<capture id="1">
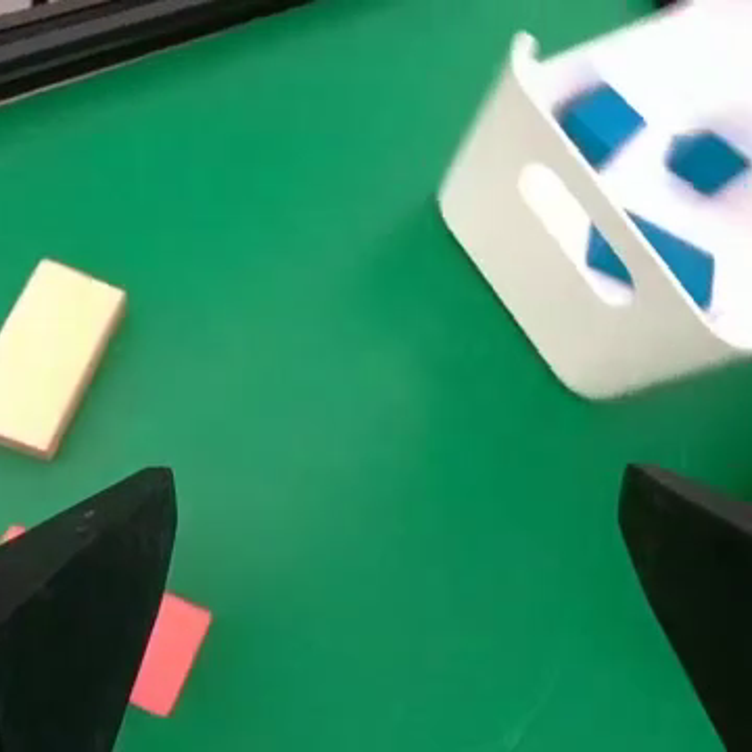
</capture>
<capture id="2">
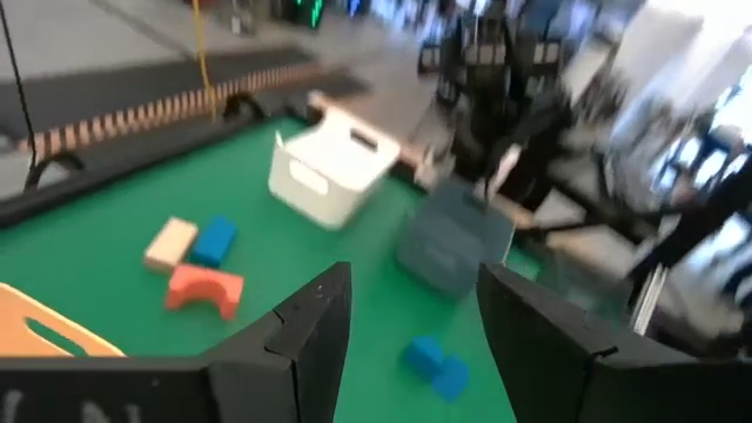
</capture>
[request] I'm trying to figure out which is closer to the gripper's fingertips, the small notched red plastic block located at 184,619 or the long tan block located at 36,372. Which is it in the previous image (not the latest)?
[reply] the small notched red plastic block
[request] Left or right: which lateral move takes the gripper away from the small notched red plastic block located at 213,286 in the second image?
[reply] right
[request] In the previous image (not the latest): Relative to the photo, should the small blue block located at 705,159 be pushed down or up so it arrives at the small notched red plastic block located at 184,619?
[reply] down
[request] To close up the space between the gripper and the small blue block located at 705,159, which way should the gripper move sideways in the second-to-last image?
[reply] right
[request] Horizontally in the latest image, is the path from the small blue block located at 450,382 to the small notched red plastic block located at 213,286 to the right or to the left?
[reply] left
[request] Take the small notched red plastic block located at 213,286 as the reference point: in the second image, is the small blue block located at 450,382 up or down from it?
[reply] down
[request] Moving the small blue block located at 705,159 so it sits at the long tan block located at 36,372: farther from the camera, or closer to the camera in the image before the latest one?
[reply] closer
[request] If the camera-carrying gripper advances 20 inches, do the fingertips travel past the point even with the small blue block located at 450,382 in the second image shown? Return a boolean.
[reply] true
